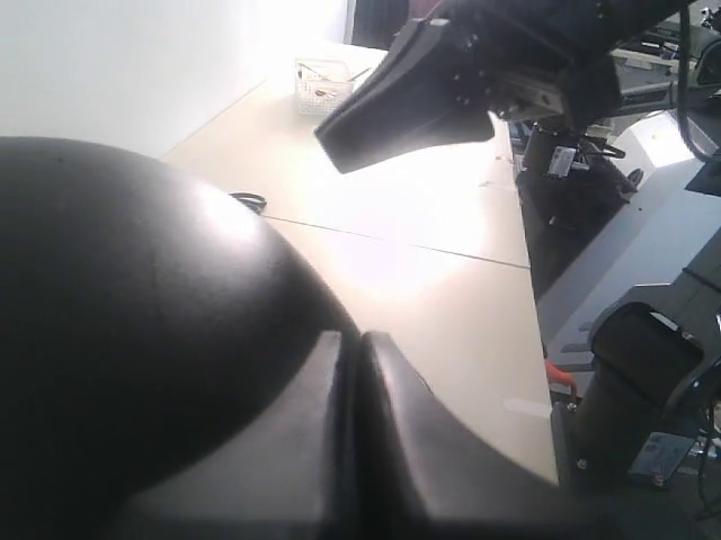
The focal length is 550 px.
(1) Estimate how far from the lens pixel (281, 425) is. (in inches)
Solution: 3.3 inches
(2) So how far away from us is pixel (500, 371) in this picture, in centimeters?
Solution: 59.8 centimeters
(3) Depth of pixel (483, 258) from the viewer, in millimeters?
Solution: 783 millimeters
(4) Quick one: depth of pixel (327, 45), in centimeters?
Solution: 176.5 centimeters
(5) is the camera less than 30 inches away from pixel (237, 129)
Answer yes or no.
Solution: no
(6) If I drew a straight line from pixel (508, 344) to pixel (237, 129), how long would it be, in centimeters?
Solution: 72.6 centimeters
